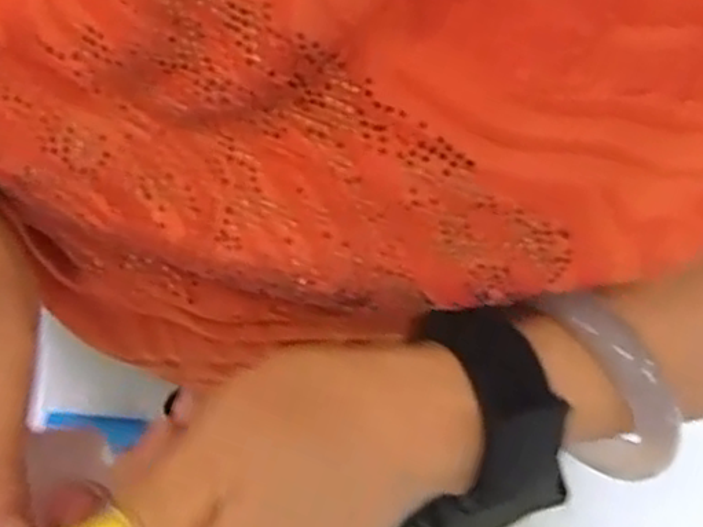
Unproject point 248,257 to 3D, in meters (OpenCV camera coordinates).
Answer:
(-0.028, -0.002, 0.243)

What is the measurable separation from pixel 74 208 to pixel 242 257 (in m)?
0.048

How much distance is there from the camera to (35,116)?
0.226 meters

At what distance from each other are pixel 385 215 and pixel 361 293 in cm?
2.9

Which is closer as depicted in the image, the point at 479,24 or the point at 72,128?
the point at 479,24

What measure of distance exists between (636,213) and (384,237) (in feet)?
0.198

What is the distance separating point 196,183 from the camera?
0.238 m

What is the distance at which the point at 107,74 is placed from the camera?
217mm

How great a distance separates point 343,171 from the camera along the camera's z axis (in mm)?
220

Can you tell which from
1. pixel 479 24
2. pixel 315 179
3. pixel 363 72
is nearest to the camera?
pixel 479 24

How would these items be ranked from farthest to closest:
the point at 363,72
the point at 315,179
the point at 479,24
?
the point at 315,179 > the point at 363,72 > the point at 479,24

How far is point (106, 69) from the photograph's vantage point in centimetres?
21.6

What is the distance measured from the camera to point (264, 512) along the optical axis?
0.219m

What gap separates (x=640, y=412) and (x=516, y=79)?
0.404 ft

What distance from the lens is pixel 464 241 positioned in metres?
0.218

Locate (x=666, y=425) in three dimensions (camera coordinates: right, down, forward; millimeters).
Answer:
(89, 45, 263)

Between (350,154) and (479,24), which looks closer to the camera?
(479,24)

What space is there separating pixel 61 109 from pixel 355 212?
0.081 m

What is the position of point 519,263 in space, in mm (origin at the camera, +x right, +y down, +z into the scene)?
(41, -1, 224)

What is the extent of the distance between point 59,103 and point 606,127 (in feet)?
0.444

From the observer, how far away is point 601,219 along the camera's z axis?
0.694ft

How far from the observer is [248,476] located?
22.0cm

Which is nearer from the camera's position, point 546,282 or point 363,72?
point 363,72
